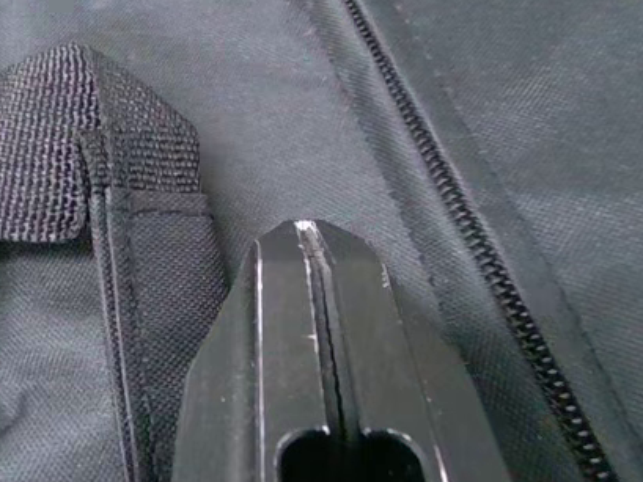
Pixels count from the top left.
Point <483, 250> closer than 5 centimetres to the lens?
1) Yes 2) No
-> 2
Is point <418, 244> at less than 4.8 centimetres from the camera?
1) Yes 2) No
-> 2
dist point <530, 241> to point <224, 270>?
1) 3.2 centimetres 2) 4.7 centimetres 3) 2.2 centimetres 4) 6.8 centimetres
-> 2
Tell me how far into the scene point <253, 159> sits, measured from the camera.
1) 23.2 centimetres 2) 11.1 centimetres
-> 2
